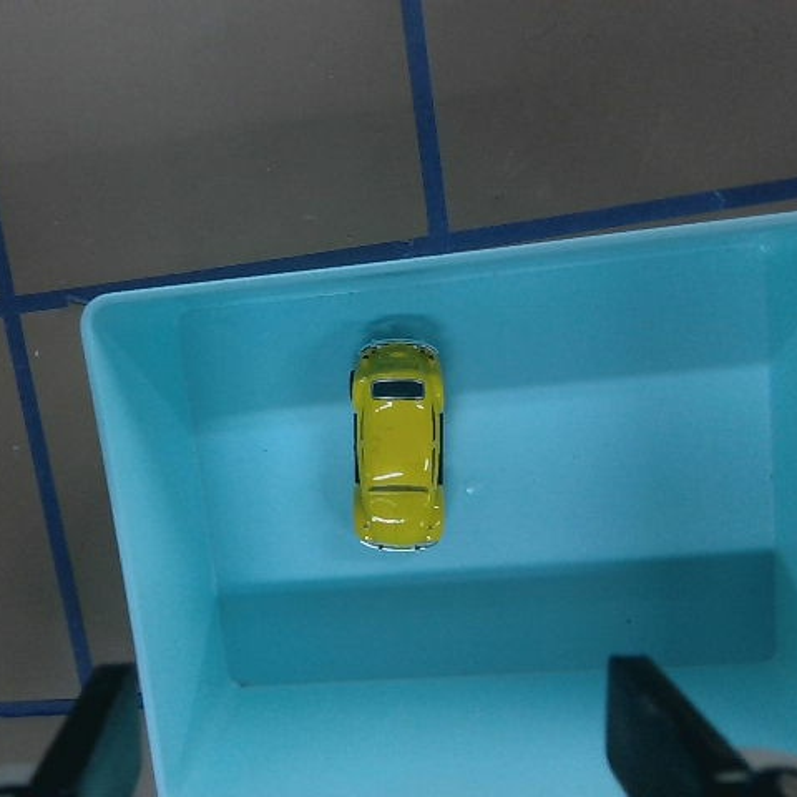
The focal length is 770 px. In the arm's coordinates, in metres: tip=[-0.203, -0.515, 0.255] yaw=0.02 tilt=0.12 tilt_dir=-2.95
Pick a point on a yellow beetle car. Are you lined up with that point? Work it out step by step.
Yellow beetle car: at (399, 445)
Spot straight below the gripper: (389, 464)
Error right in the image ≈ 0.005 m
Error up in the image ≈ 0.010 m
Image right, in the arm's axes = (cos(yaw), sin(yaw)) = (cos(0.02), sin(0.02)) = (1.000, 0.020)
Image up, in the arm's axes = (-sin(yaw), cos(yaw)) = (-0.020, 1.000)
Move = error right · image right + error up · image up = 0.005 · (1.000, 0.020) + 0.010 · (-0.020, 1.000) = (0.005, 0.010) m
Target = tip + move = (-0.203, -0.515) + (0.005, 0.010) = (-0.198, -0.505) m
Length of the move = √(0.005² + 0.010²) = 0.011 m
Lined up (within 0.02 m)? 0.011 < 0.02, so yes
